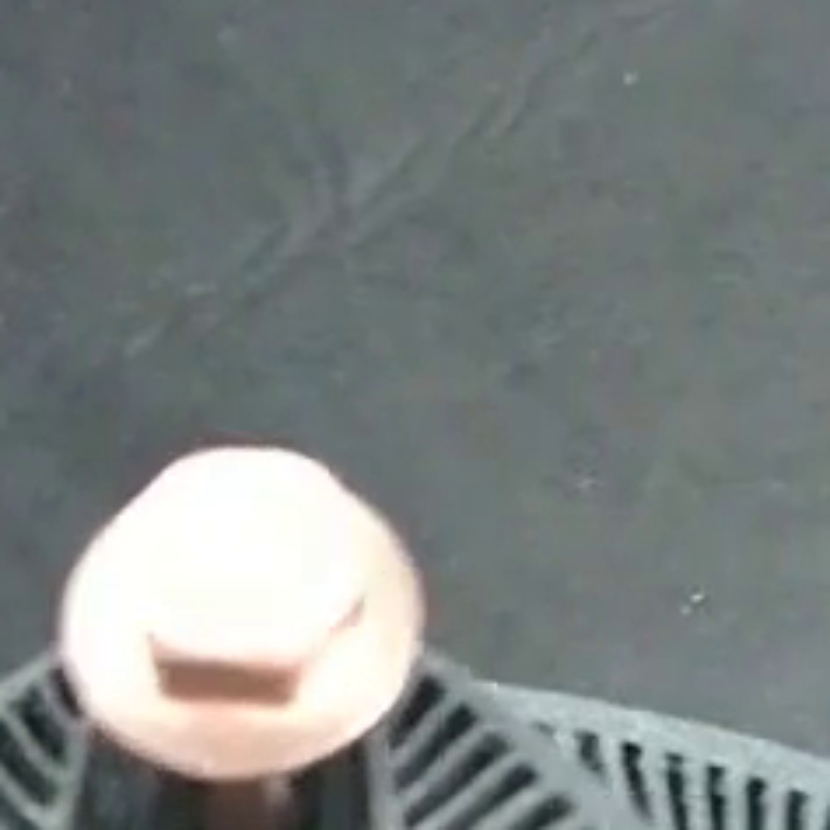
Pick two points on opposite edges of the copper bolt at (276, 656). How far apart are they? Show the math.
Real size ≈ 2.3 cm
Opposite edges: (123, 513), (362, 735)
Apparent size = sqrt((362 - 123)^2 + (735 - 513)^2) = 326 px
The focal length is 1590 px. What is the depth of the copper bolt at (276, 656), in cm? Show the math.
Depth = focal length * real size / apparent size = 1590 * 2.3 / 326 = 11.2 cm
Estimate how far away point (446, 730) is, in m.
0.114
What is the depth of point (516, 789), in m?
0.108
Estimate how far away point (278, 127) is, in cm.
31.6
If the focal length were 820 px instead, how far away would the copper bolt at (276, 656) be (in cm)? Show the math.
Depth = focal length * real size / apparent size = 820 * 2.3 / 326 = 5.8 cm
